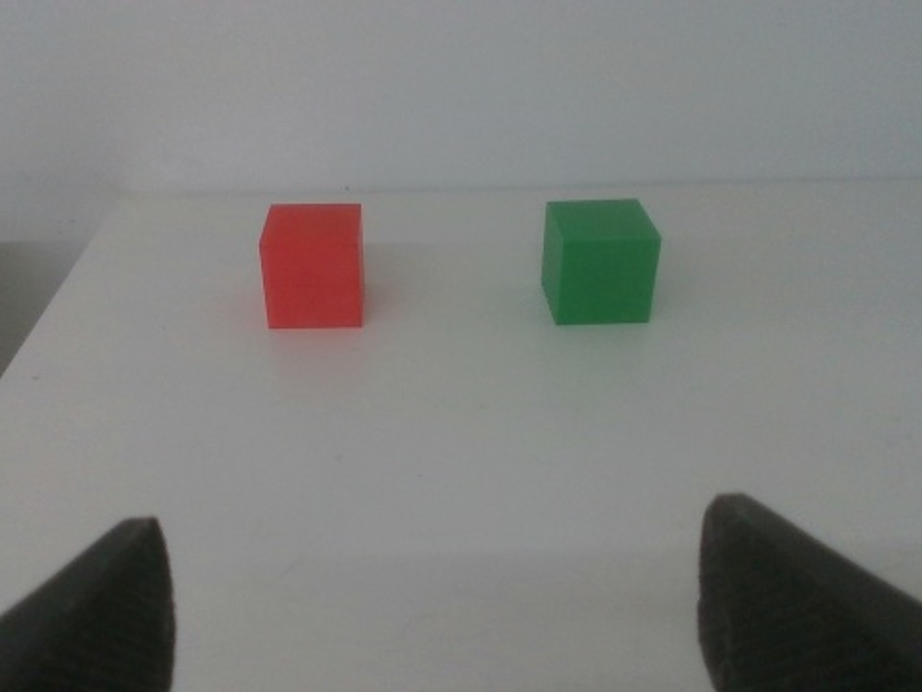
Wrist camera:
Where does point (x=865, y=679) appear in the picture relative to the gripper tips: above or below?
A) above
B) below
B) below
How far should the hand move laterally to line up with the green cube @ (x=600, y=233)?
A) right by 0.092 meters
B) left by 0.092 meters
A) right by 0.092 meters
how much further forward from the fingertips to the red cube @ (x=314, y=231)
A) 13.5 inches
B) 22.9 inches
A) 13.5 inches
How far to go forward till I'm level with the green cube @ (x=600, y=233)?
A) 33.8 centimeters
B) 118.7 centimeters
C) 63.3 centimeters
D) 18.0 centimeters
A) 33.8 centimeters
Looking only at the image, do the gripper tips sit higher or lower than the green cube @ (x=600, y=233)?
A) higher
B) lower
B) lower
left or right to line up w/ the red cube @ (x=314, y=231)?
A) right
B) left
B) left
